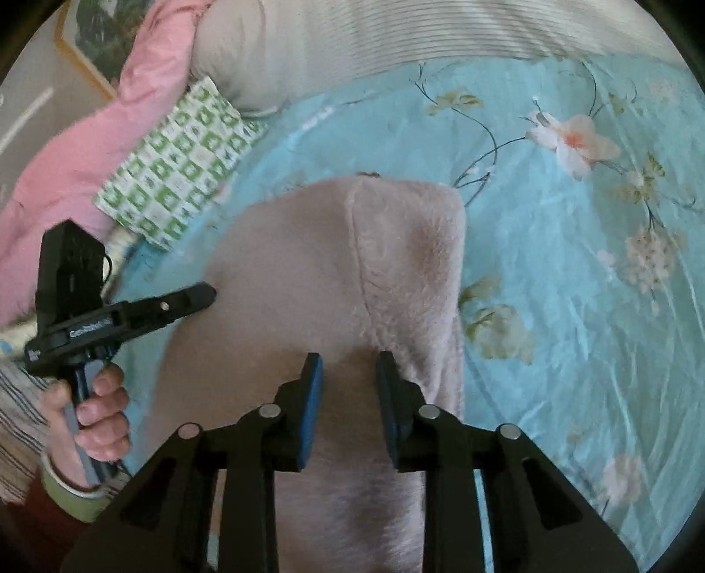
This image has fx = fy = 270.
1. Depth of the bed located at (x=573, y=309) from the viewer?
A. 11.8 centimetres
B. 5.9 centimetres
A.
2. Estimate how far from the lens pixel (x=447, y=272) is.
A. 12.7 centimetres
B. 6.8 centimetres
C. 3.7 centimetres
A.
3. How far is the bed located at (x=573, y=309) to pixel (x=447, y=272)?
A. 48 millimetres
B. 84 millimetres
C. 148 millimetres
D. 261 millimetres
B.
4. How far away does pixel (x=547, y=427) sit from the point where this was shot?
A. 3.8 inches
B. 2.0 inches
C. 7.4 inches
A.
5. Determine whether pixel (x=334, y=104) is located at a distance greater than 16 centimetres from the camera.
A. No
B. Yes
B.
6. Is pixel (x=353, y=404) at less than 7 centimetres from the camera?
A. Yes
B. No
B.
